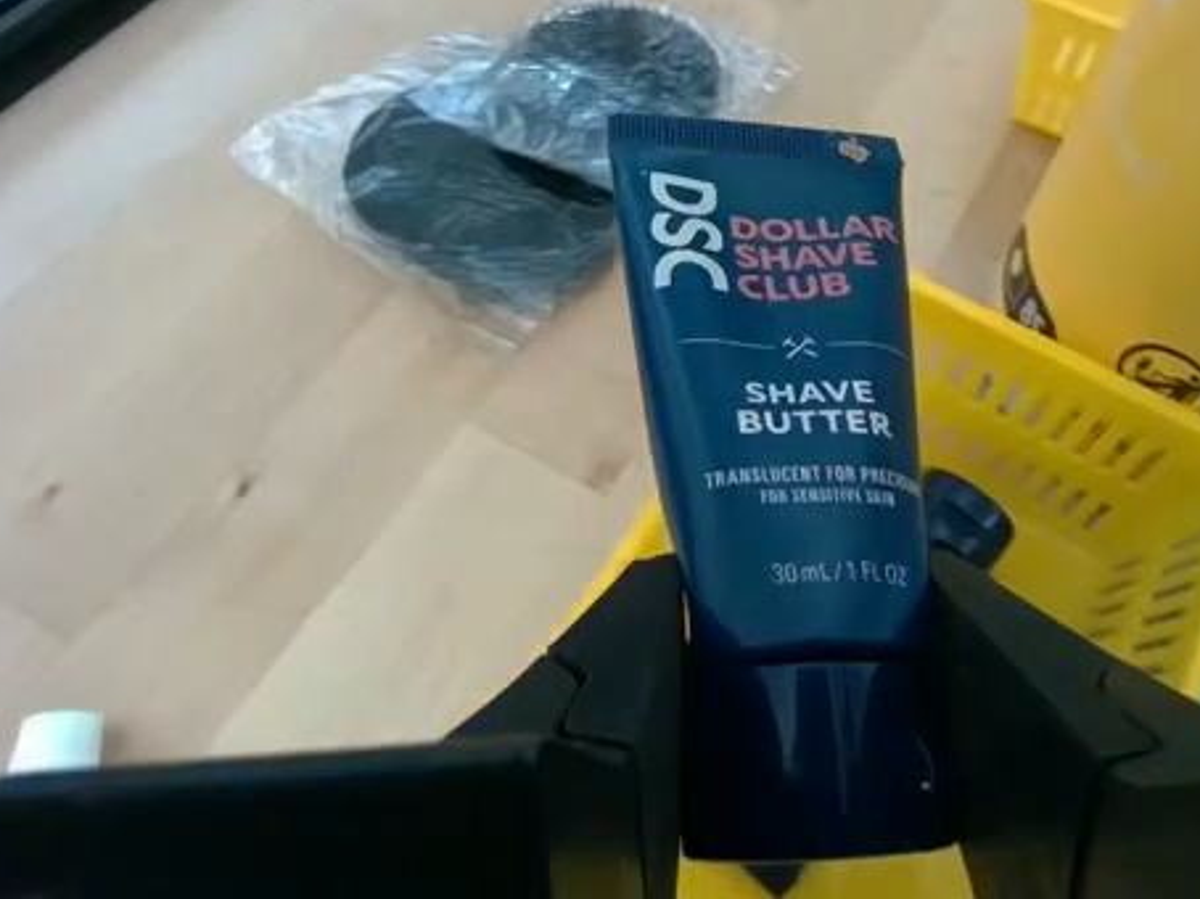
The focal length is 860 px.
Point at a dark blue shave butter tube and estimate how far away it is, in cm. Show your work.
Location: (757, 202)
Edges: (663, 492), (918, 472)
Size in pixels = √((918 − 663)² + (492 − 472)²) = 256 px
Physical size ≈ 3.0 cm
Depth = focal length × physical size / size in pixels = 860 × 3.0 / 256 = 10.1 cm
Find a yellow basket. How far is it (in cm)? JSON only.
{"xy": [1085, 14], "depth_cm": 25.8}
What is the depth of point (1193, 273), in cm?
17.3
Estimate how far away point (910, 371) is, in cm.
10.5
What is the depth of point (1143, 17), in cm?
17.0
